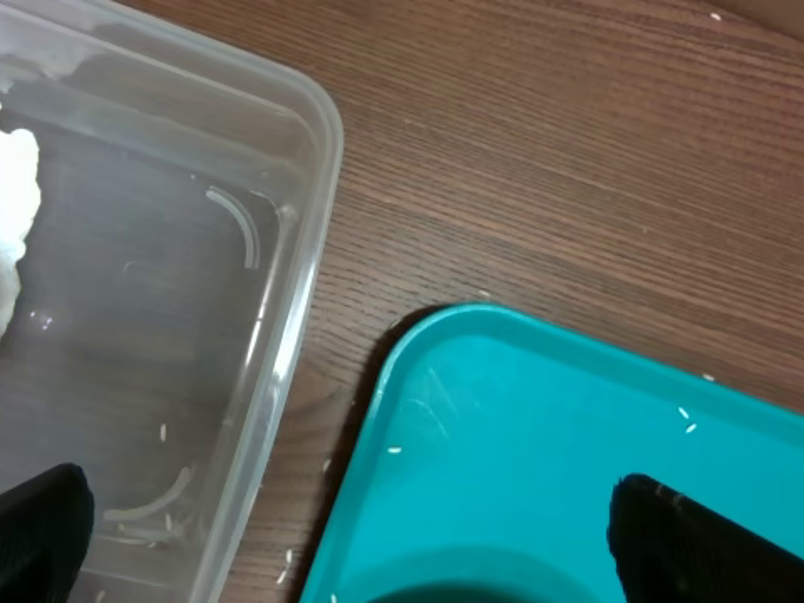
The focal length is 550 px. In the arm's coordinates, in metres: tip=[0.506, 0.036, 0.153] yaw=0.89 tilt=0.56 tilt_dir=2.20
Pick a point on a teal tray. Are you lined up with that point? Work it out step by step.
Teal tray: at (521, 412)
Where the gripper would land: (295, 405)
Error right in the picture ≈ 0.108 m
Error up in the picture ≈ -0.004 m
Picture right, in the arm's axes = (cos(yaw), sin(yaw)) = (cos(0.89), sin(0.89)) = (0.629, 0.777)
Picture up, in the arm's axes = (-sin(yaw), cos(yaw)) = (-0.777, 0.629)
Move = error right · picture right + error up · picture up = 0.108 · (0.629, 0.777) + (-0.004) · (-0.777, 0.629) = (0.071, 0.081) m
Target = tip + move = (0.506, 0.036) + (0.071, 0.081) = (0.577, 0.117) m
Length of the move = √(0.071² + 0.081²) = 0.108 m
Lined up (within 0.02 m)? 0.108 ≥ 0.02, so no
